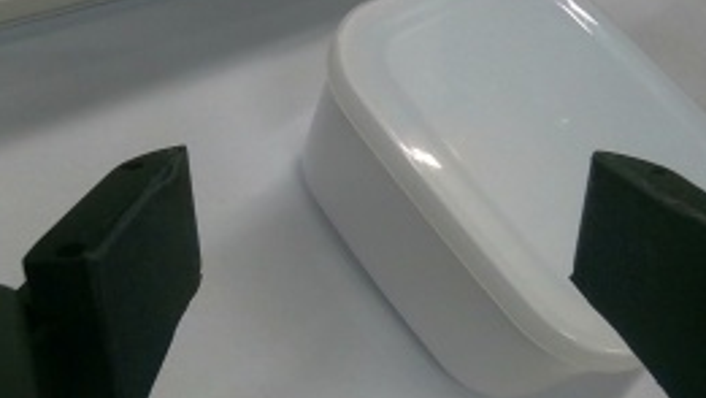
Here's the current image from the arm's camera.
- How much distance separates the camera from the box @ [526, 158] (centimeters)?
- roughly 16.3cm
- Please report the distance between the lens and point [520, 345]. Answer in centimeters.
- roughly 15.3cm
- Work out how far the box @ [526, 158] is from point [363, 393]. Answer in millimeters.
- roughly 86mm
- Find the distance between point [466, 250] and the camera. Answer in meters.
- roughly 0.145m
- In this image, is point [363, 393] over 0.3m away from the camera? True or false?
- false
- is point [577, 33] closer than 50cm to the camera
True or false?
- true
